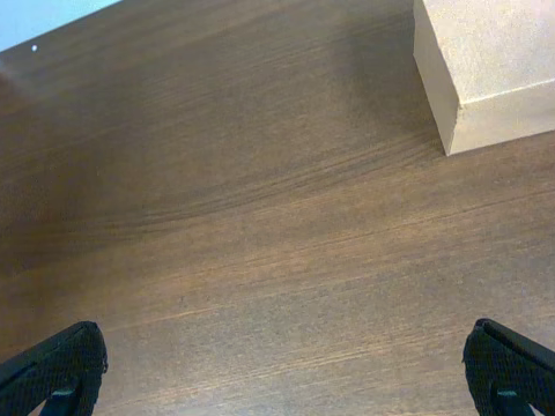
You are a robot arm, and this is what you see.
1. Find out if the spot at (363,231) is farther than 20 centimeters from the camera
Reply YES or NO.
YES
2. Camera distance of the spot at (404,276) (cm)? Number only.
34.4
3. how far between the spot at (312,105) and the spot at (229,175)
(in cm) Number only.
12.6
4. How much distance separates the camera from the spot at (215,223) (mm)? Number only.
425
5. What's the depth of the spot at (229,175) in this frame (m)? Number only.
0.440
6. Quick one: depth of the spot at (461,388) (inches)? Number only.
11.9
